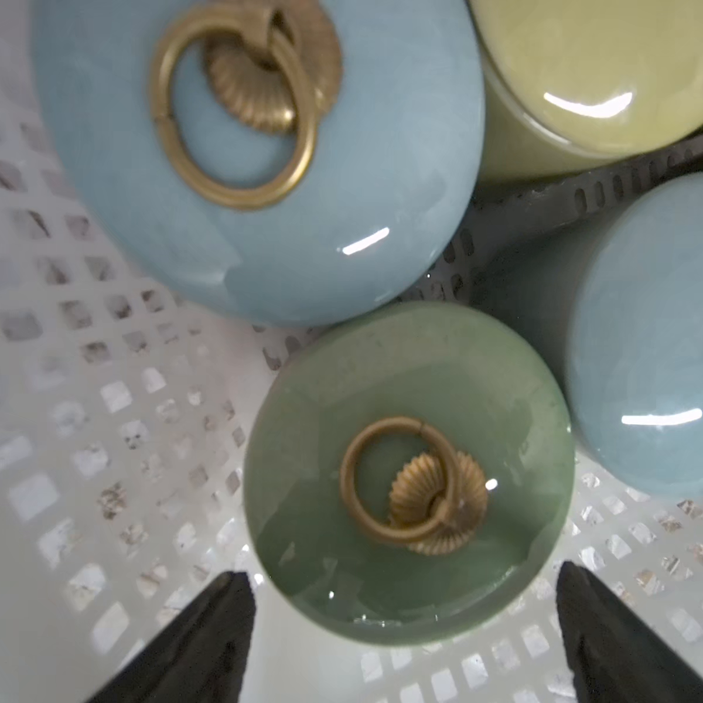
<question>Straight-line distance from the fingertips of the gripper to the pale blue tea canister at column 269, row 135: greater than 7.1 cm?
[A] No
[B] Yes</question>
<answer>B</answer>
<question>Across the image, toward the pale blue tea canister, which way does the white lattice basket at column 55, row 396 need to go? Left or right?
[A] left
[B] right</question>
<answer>B</answer>
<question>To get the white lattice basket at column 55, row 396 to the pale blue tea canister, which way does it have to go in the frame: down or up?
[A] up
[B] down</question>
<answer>A</answer>
